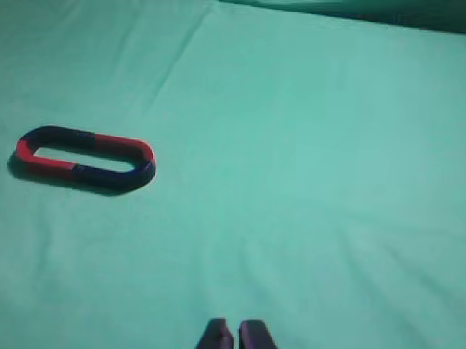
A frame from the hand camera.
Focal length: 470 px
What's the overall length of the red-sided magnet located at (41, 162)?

0.166 meters.

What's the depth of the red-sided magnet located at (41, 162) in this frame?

0.541 meters.

